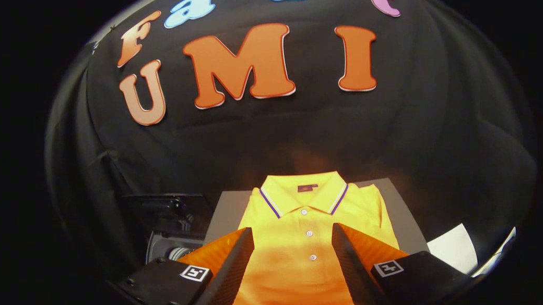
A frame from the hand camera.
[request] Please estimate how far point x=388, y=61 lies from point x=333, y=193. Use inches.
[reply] 26.4
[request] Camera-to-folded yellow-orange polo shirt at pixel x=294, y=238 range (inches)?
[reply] 8.8
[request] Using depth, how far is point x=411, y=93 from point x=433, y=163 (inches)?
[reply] 21.6
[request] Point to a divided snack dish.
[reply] Not in the image.
